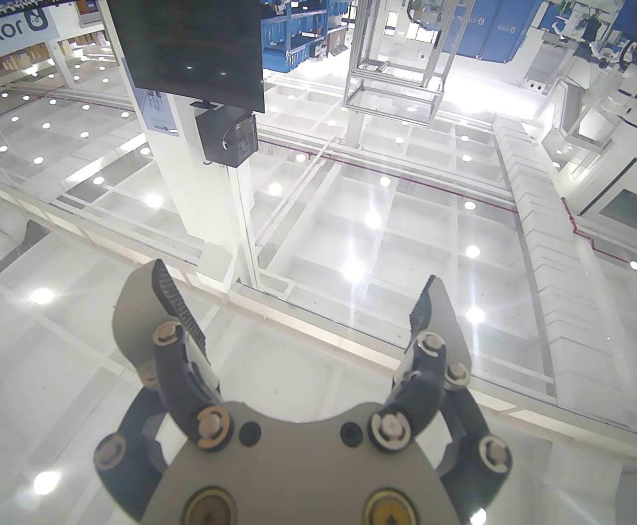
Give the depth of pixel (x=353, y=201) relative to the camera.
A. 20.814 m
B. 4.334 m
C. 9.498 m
B
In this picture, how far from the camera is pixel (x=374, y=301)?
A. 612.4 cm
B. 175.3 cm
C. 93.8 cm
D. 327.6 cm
D
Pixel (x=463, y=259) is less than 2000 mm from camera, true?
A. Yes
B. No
B
